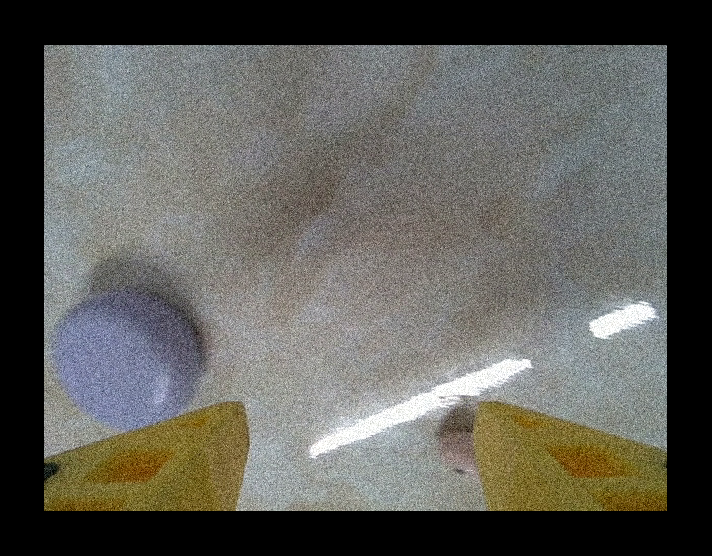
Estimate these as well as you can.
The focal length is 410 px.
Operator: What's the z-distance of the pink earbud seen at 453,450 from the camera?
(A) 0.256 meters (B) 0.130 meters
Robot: (B) 0.130 meters
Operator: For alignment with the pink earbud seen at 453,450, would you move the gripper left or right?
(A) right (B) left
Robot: (A) right
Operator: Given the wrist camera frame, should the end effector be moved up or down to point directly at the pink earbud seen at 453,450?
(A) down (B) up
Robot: (A) down
